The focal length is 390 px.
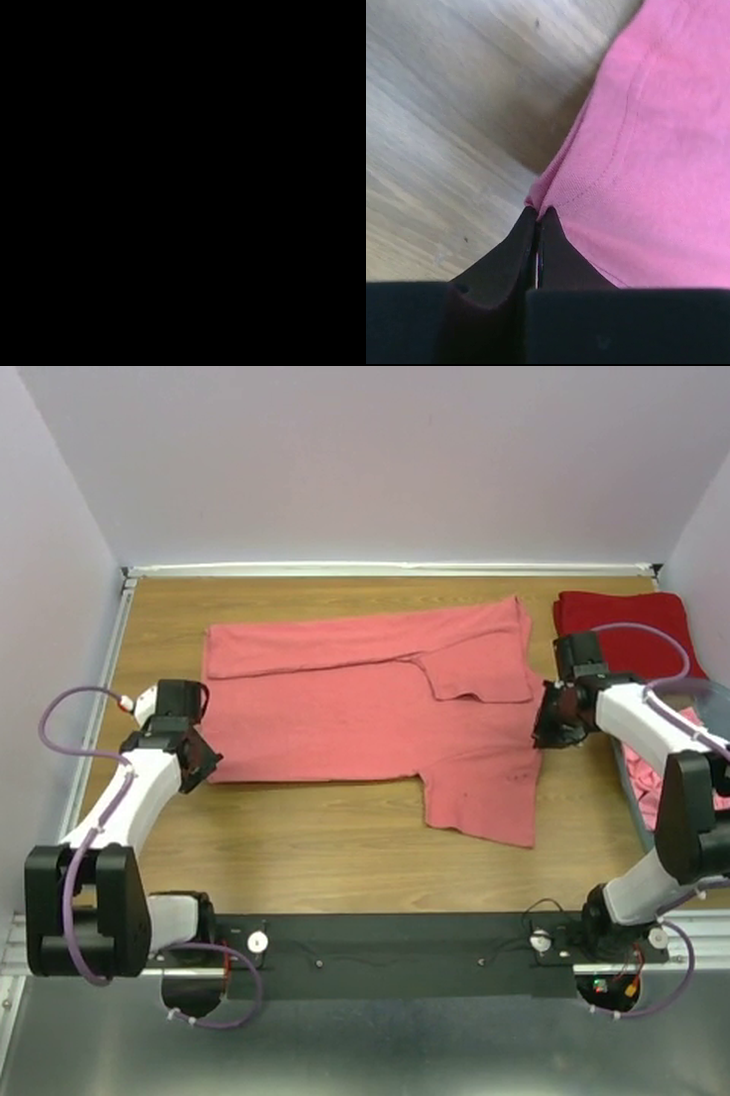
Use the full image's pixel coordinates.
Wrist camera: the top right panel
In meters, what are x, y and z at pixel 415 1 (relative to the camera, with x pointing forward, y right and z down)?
(0.161, -0.056, -0.076)

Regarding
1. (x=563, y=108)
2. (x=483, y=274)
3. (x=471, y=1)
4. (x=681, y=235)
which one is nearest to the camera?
(x=483, y=274)

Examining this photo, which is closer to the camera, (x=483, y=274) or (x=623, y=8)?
(x=483, y=274)

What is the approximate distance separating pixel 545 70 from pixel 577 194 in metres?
0.06

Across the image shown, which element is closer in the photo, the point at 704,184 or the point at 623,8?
the point at 623,8

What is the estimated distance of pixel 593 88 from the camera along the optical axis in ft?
0.60

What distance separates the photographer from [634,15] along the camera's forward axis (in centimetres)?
17.3

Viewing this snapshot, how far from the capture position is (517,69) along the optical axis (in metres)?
0.18

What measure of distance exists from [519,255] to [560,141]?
0.10 metres

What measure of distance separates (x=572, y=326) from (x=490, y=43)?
0.523 feet

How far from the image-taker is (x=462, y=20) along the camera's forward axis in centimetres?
16.6

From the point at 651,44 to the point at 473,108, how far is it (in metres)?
0.09

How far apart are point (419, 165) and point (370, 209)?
35 millimetres

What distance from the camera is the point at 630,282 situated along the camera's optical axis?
0.718 ft

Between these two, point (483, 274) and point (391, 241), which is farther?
point (391, 241)

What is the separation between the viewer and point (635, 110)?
18.6 centimetres

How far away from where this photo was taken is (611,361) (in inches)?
1.19

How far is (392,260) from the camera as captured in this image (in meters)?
0.20

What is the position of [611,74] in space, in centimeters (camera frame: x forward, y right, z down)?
(18.0, 3.0, -5.0)

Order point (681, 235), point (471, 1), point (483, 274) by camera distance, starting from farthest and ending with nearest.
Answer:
point (681, 235), point (471, 1), point (483, 274)

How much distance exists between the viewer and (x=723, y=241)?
8.45 inches

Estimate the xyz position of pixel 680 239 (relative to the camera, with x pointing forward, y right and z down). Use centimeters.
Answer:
(21.0, 7.2, 3.1)
